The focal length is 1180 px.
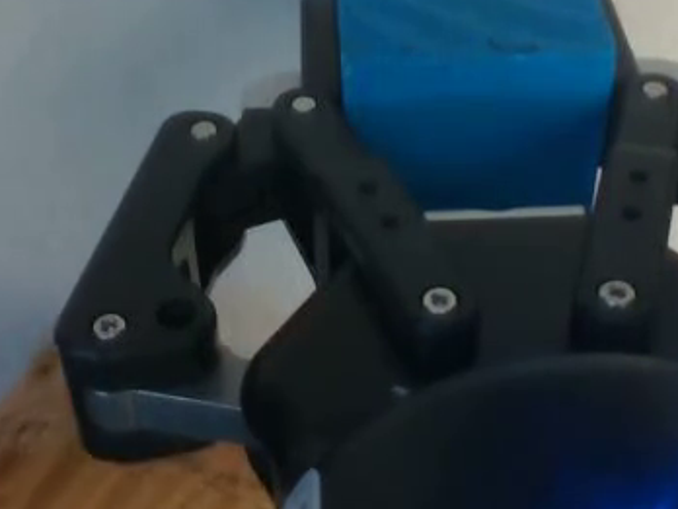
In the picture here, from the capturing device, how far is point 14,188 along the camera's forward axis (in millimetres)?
359

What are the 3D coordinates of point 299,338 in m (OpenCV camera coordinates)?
(-0.005, 0.010, 0.144)

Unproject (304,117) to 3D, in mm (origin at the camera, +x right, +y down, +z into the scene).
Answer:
(-5, -20, 174)

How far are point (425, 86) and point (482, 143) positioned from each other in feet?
0.047

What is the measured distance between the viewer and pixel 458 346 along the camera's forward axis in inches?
5.35

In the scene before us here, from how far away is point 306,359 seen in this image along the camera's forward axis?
0.462 ft

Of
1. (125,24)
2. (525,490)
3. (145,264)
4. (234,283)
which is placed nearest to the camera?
(525,490)

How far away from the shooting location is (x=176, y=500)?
1.472 feet

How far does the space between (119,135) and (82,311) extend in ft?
0.660

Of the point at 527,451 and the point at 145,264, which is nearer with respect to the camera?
the point at 527,451

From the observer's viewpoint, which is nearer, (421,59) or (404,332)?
(404,332)

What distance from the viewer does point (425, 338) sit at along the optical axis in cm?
13.5

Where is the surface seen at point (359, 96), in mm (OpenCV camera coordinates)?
(3, -24, 182)

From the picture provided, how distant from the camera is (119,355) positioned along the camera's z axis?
0.146 m

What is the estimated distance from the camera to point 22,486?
44.2cm

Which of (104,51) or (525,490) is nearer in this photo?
(525,490)

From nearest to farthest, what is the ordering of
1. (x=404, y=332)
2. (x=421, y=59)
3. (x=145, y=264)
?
(x=404, y=332)
(x=145, y=264)
(x=421, y=59)

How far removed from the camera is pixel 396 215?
0.152 m

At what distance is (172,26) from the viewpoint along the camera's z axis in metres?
0.320

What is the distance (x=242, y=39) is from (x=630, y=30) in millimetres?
106

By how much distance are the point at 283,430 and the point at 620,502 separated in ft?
0.138

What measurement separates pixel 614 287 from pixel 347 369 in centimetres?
3.3

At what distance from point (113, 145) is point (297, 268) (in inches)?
2.91
